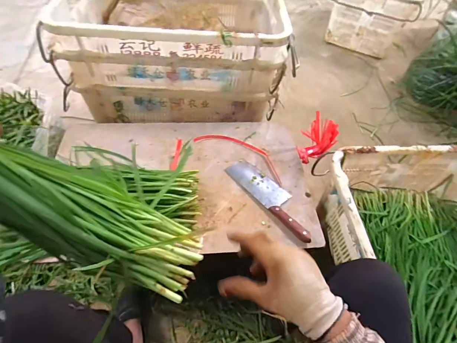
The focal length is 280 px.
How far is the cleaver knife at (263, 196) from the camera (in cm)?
71.6
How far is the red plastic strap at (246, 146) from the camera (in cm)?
80.5
